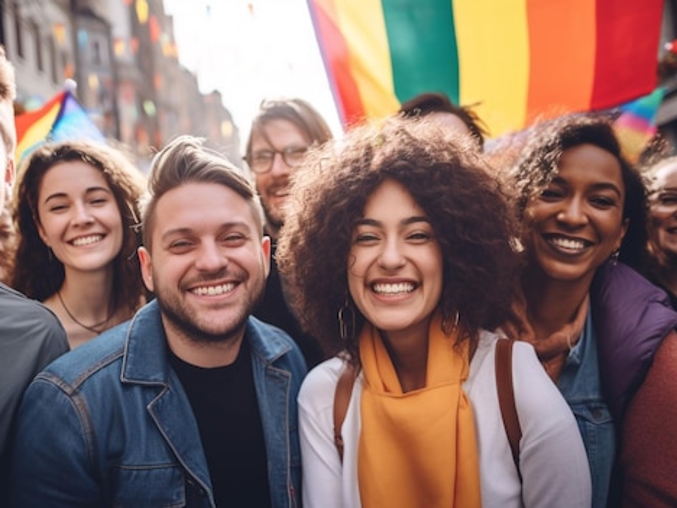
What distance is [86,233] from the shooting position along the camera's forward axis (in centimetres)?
317

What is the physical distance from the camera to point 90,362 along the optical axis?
222 cm

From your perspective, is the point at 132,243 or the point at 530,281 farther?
the point at 132,243

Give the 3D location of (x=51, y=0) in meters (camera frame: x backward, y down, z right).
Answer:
(-22.94, -10.91, -12.36)

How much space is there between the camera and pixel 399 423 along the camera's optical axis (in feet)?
7.17

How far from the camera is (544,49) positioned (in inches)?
139

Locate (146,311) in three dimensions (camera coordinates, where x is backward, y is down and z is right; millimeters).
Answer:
(-2509, 269, -892)

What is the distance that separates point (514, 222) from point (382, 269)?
724 mm

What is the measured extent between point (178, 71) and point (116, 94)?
30888mm

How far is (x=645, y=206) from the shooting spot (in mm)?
2822

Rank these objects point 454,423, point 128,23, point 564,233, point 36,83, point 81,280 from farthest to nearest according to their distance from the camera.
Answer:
point 128,23 → point 36,83 → point 81,280 → point 564,233 → point 454,423

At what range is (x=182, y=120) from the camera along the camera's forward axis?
66.5 meters

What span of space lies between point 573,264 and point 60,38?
2422 centimetres

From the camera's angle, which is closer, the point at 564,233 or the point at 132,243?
the point at 564,233

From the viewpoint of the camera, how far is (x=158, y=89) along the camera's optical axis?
177 feet

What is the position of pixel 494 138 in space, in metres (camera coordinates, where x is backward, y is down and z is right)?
(-3.87, -0.79, 1.06)

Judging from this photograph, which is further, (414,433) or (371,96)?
(371,96)

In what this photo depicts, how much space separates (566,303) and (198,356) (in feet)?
5.62

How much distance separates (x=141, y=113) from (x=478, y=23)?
46.6 m

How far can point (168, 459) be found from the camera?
7.08ft

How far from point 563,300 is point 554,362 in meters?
0.31

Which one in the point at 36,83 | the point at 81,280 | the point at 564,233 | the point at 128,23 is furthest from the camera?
the point at 128,23

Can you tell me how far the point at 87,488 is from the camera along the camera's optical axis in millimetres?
2000
